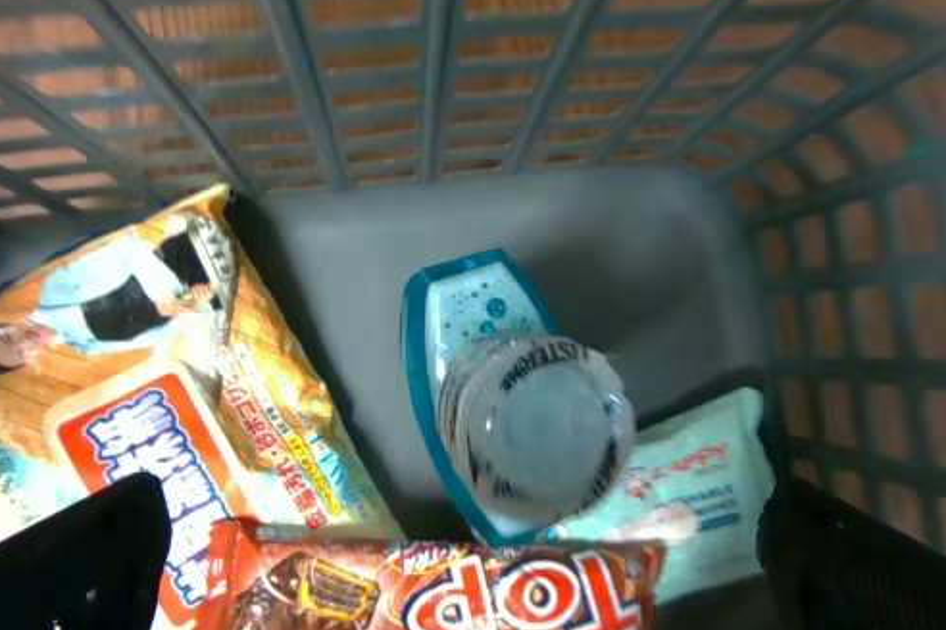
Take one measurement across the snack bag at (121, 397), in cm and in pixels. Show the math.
Actual span: about 12.2 cm
Edge pixels: (53, 261), (205, 563)
Apparent span = sqrt((205 - 53)^2 + (563 - 261)^2) = 338 px
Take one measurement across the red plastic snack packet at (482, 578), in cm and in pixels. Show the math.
Actual span: about 17.0 cm
Edge pixels: (210, 578), (656, 578)
Apparent span = 656 - 210 = 446 px
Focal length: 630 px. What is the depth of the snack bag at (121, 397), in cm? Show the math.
Distance from the camera = focal length * actual span / apparent span = 630 * 12.2 / 338 = 22.7 cm
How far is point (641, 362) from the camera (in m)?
0.283
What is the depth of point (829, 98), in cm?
20.3
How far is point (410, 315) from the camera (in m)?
0.156
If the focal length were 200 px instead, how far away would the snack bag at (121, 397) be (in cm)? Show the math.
Distance from the camera = focal length * actual span / apparent span = 200 * 12.2 / 338 = 7.2 cm
